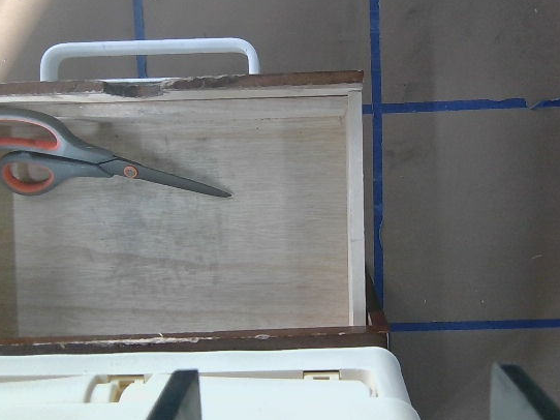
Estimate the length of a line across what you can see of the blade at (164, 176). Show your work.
Actual size ≈ 9.1 cm
Edge pixels: (103, 163), (218, 188)
Size in pixels = sqrt((218 - 103)^2 + (188 - 163)^2) = 118 px
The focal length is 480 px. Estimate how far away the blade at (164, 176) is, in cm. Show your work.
Distance from the camera = focal length * actual size / size in pixels = 480 * 9.1 / 118 = 37.0 cm
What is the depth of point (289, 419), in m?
0.243
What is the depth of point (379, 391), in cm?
26.5
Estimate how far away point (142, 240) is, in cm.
39.9
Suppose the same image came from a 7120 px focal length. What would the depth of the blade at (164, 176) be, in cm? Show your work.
Distance from the camera = focal length * actual size / size in pixels = 7120 * 9.1 / 118 = 549.1 cm
